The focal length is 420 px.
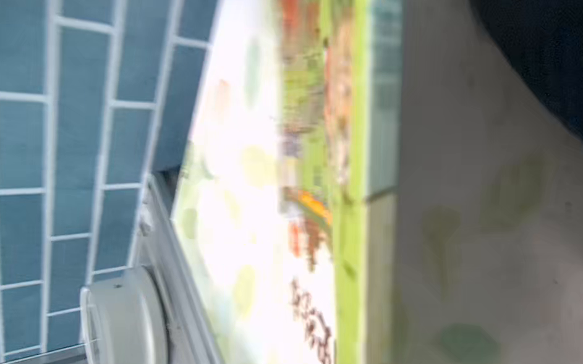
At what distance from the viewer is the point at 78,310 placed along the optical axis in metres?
0.554

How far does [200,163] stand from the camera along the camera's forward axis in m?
0.347

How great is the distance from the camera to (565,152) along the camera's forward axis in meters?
0.111

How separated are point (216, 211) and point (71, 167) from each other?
18.2 cm

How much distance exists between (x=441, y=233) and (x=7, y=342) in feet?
1.860

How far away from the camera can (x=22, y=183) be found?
0.416m

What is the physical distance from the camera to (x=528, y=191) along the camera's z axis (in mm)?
120

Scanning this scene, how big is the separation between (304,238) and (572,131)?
0.458 ft

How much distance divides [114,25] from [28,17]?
0.178ft

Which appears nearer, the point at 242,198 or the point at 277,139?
the point at 277,139

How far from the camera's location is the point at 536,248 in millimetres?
118

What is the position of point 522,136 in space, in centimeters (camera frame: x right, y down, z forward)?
(7.3, -1.3, 12.2)

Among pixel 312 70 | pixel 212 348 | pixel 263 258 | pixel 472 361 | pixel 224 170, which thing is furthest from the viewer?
pixel 212 348

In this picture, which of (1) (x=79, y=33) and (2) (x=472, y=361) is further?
(1) (x=79, y=33)

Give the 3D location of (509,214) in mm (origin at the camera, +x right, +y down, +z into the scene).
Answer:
(71, 10, 125)

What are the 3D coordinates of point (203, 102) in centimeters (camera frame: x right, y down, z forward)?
(-6.4, -5.6, 33.8)

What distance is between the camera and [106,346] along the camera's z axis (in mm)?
400

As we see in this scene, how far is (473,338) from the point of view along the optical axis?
0.138 metres

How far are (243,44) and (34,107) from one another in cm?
20.4

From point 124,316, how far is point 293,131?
0.282 metres

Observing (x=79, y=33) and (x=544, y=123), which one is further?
(x=79, y=33)

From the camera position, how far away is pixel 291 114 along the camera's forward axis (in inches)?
8.94

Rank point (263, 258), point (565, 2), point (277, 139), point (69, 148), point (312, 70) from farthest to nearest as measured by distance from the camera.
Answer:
1. point (69, 148)
2. point (263, 258)
3. point (277, 139)
4. point (312, 70)
5. point (565, 2)
